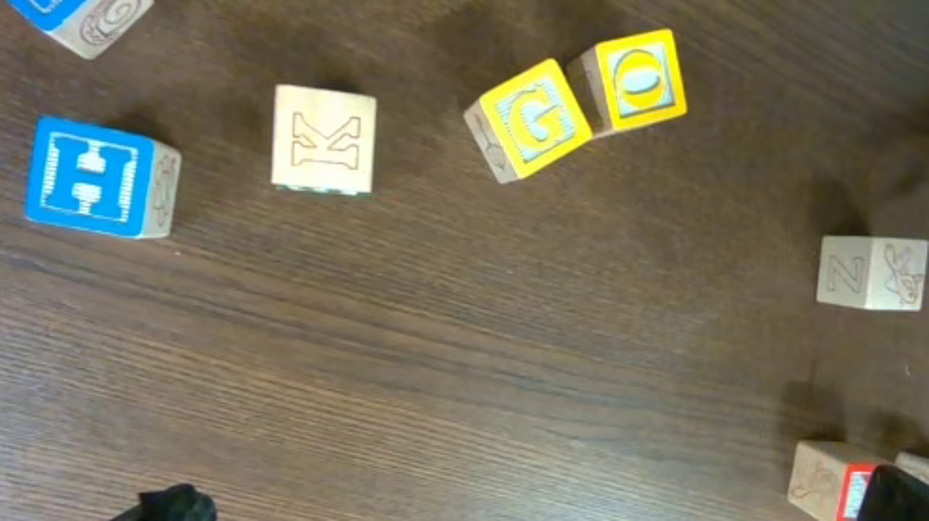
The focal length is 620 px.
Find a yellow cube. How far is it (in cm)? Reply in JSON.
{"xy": [624, 74], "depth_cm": 21.3}
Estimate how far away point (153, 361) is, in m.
0.21
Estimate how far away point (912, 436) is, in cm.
30.6
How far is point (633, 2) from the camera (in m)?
0.24
